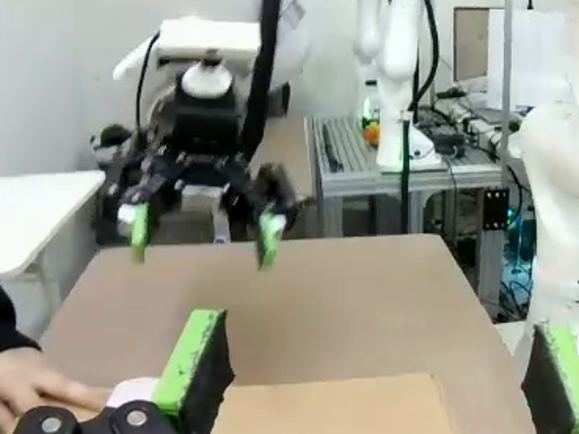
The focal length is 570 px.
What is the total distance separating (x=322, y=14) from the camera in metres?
2.981

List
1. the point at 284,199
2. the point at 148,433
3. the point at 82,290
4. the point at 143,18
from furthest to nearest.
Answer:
1. the point at 143,18
2. the point at 82,290
3. the point at 284,199
4. the point at 148,433

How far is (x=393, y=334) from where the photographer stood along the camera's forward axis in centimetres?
68.9

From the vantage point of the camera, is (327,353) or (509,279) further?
(509,279)

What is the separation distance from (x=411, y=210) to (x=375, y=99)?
84.6 centimetres

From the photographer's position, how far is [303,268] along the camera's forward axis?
2.852 feet

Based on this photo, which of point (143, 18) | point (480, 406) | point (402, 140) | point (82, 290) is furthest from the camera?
point (143, 18)

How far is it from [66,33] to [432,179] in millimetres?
2247

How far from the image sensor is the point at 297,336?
2.298 ft

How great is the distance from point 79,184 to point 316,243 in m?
0.726

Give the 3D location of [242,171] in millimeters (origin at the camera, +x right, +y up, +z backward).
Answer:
(-38, 36, -457)

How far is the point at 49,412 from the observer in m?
0.102

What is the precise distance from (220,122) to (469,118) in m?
1.951

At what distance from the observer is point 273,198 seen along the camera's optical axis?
0.450m

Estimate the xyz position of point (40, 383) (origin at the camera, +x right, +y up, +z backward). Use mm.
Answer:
(-212, -140, -437)

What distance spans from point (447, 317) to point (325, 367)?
18.6 cm

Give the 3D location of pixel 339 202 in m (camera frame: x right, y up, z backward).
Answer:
(0.156, 0.044, -1.771)

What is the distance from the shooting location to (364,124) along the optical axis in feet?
7.685

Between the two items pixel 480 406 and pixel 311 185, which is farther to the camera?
pixel 311 185

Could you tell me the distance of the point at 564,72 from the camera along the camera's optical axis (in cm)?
173.6

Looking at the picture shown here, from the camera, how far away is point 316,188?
71.59 inches

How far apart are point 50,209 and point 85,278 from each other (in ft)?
1.331

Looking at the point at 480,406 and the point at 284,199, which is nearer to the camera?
the point at 284,199
